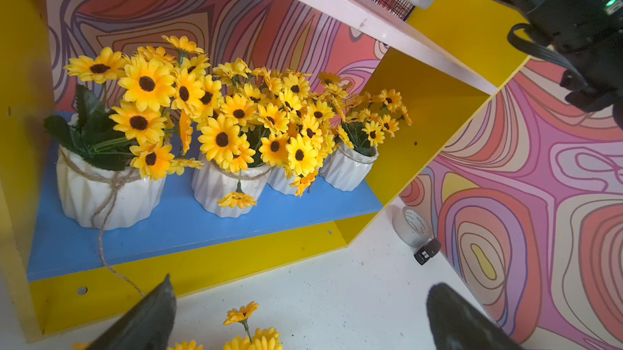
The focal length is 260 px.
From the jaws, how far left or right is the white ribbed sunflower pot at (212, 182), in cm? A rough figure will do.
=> left: 10 centimetres
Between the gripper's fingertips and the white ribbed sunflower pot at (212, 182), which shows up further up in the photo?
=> the white ribbed sunflower pot at (212, 182)
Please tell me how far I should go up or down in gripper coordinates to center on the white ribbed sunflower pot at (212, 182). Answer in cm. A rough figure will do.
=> down: 7 centimetres
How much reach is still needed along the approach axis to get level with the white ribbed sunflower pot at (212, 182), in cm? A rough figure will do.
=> approximately 18 centimetres
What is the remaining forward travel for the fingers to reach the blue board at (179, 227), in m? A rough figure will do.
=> approximately 0.16 metres
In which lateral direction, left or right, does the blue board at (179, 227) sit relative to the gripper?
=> left
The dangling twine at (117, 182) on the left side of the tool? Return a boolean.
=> true
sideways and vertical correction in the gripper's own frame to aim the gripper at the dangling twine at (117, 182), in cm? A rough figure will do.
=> left: 16 centimetres, down: 3 centimetres
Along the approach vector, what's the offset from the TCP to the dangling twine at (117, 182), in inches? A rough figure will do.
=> approximately 5 inches
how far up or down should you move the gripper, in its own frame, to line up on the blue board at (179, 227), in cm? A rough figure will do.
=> down: 11 centimetres
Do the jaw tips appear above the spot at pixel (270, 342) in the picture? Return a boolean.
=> true
